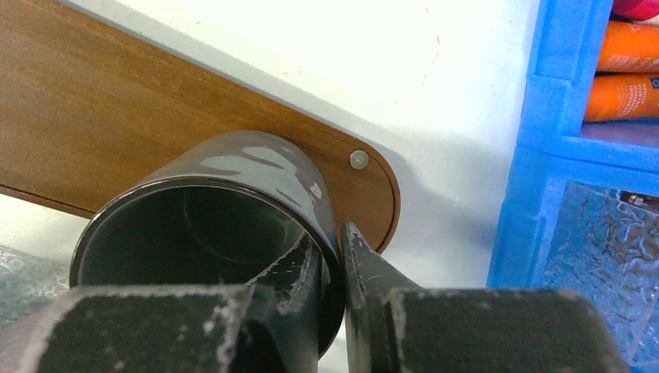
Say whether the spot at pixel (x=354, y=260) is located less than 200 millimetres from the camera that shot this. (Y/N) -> Y
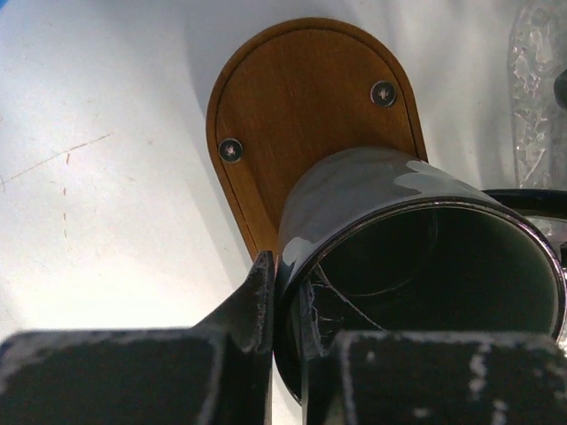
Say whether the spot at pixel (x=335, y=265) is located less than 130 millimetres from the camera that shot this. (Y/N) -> N
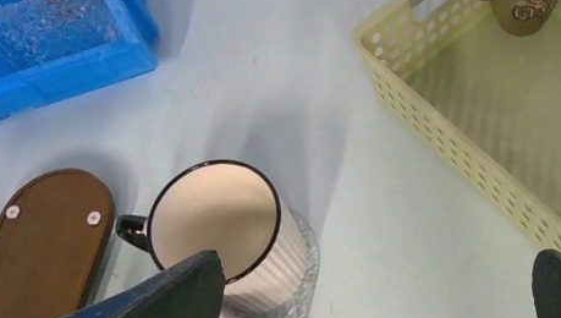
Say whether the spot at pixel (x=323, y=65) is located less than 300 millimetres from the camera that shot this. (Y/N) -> N
